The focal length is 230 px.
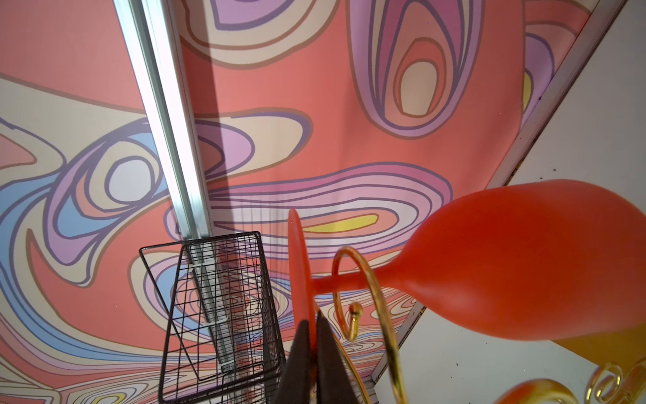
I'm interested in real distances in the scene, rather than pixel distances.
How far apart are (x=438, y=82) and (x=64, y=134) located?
405 mm

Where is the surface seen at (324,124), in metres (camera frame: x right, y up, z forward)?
(0.017, 0.088, 0.273)

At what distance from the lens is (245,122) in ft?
0.82

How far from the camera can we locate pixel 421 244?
116 mm

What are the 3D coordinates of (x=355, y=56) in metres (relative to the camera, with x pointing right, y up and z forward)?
(0.048, 0.143, 0.238)

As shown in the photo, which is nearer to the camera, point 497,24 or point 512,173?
point 497,24

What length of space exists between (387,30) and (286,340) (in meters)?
0.61

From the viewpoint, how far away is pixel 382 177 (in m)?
0.34

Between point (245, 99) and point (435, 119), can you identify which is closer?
point (245, 99)

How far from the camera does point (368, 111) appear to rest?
0.28 meters

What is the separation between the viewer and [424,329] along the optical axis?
0.54 metres

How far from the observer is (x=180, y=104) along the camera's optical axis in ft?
0.61

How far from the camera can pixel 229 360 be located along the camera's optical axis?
1.462ft

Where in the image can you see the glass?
(524, 261)

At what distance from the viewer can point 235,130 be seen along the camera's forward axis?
254mm

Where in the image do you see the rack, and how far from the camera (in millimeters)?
[377, 290], 102 millimeters

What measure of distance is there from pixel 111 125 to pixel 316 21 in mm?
222

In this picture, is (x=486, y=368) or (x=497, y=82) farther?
(x=486, y=368)

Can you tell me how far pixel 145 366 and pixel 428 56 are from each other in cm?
72.5
